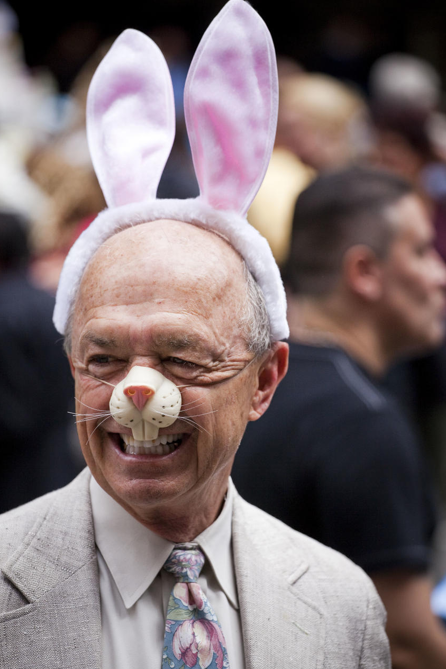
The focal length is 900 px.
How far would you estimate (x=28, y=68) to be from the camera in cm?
988

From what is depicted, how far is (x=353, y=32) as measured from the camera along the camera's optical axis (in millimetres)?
9915

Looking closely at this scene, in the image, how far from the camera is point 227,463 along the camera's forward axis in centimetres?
164

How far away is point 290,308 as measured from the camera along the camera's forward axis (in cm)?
311

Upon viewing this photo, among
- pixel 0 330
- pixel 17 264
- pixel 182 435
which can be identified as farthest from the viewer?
pixel 17 264

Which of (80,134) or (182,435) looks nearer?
(182,435)

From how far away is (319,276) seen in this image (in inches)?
111

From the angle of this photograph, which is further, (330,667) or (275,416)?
(275,416)

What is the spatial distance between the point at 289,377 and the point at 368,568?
551 mm

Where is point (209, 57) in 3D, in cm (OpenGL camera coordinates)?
(-2, 48, -158)

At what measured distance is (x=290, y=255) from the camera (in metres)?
2.95

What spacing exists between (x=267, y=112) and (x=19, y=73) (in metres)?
7.26

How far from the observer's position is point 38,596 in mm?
1521

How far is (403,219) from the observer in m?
2.83

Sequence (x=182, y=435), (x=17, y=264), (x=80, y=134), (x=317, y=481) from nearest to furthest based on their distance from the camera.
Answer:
(x=182, y=435), (x=317, y=481), (x=17, y=264), (x=80, y=134)

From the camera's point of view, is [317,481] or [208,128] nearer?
[208,128]

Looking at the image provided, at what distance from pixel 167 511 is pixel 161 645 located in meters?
0.23

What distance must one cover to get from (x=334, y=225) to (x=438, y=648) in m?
1.28

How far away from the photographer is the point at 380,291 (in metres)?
2.77

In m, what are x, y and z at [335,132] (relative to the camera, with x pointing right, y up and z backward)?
(0.64, 1.16, -5.18)

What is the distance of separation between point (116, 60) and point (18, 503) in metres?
1.87

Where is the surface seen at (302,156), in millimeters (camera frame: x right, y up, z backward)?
(434, 964, -4926)

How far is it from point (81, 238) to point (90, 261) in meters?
0.07
